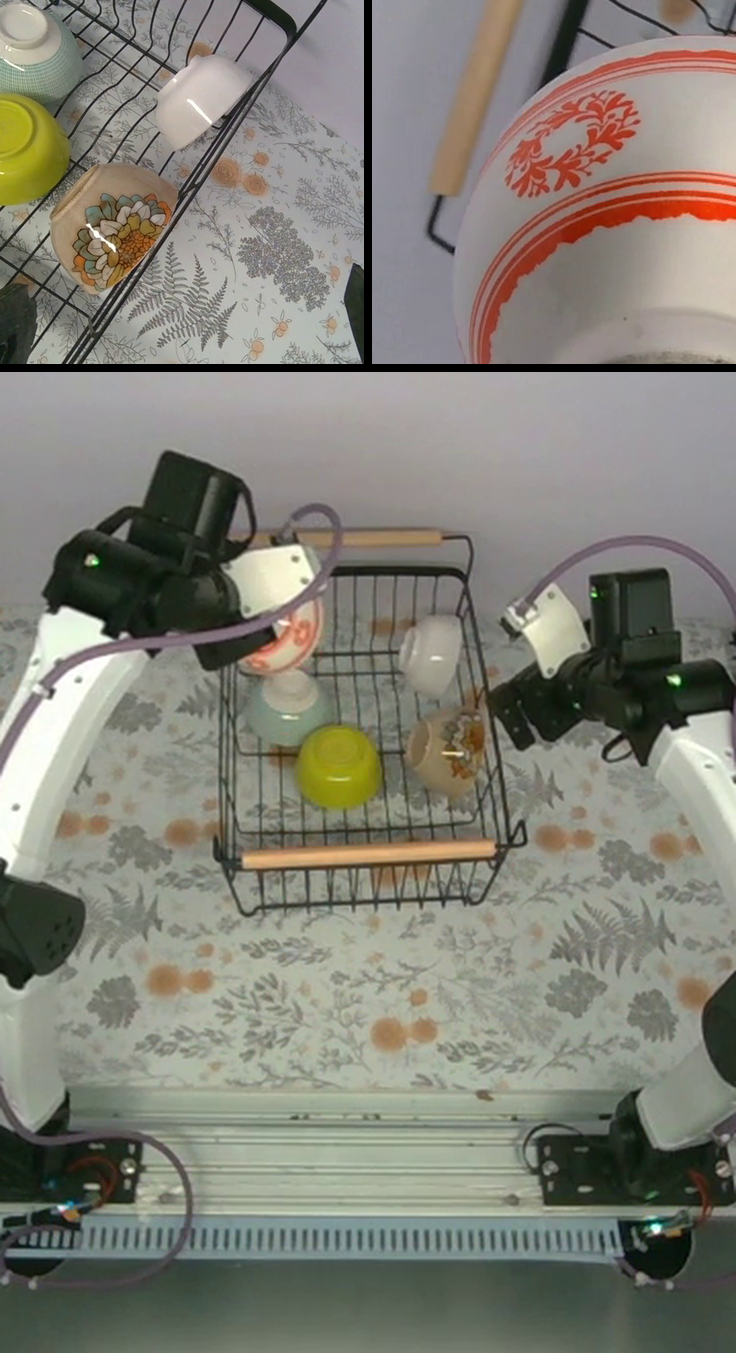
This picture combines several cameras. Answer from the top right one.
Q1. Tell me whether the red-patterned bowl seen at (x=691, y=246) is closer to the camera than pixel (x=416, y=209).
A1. Yes.

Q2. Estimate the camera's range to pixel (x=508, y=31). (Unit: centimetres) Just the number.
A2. 33.9

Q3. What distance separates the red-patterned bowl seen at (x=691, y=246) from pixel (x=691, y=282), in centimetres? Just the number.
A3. 0.5

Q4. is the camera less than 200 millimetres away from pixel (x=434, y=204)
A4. No.

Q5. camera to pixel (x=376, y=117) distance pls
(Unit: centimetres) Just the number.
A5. 39.4

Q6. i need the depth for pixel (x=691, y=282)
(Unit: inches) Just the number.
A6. 3.3

